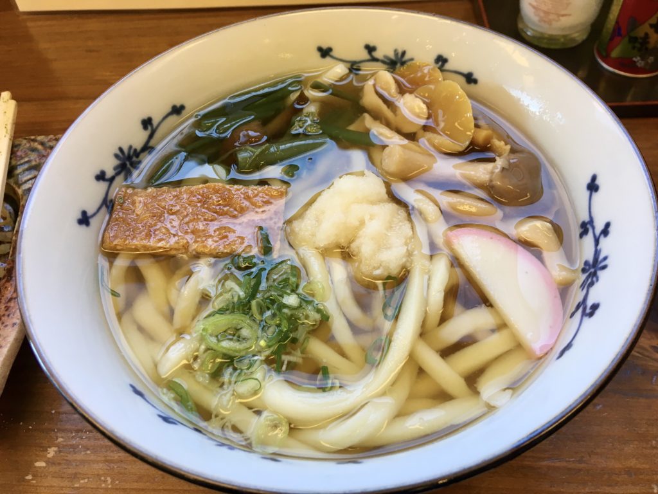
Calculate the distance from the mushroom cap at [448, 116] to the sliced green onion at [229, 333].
Approximately 12.0 cm

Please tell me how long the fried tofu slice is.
Approximately 6.2 cm

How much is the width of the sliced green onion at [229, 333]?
Approximately 1.3 cm

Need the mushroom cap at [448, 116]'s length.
Approximately 2.7 cm

